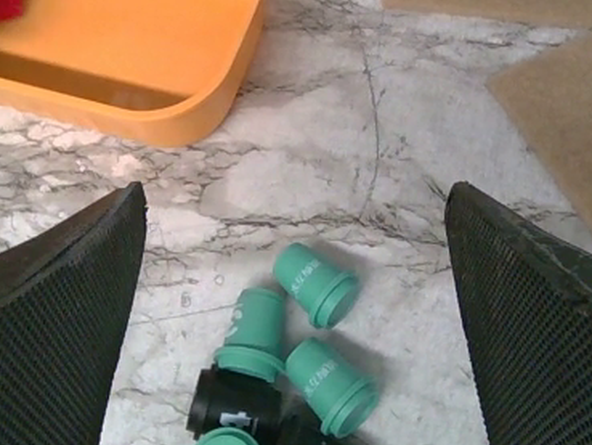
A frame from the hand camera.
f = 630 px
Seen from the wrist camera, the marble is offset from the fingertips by 43 millimetres right.
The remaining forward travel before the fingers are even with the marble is 190 millimetres.
